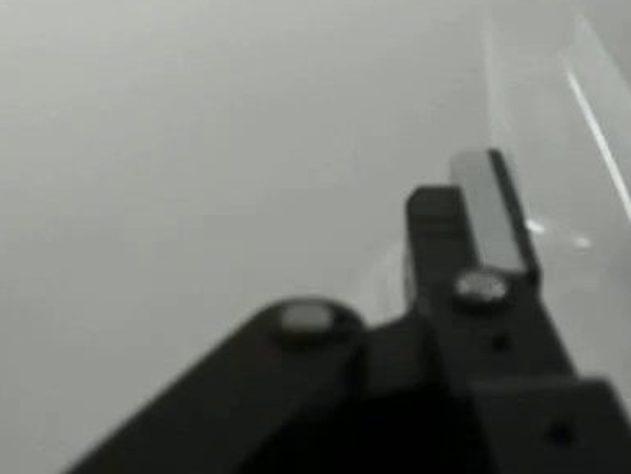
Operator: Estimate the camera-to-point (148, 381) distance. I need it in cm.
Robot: 159.2 cm
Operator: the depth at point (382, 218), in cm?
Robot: 143.6 cm
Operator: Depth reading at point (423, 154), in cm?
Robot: 140.0 cm
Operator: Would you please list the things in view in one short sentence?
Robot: A black gripper with metal fasteners, a plain pale grey surface, and a shiny, clear or whitish item at the right are in view.
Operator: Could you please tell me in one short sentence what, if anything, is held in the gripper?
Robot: The gripper does not appear to be holding anything.
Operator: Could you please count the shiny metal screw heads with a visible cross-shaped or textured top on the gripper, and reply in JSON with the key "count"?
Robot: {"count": 1}
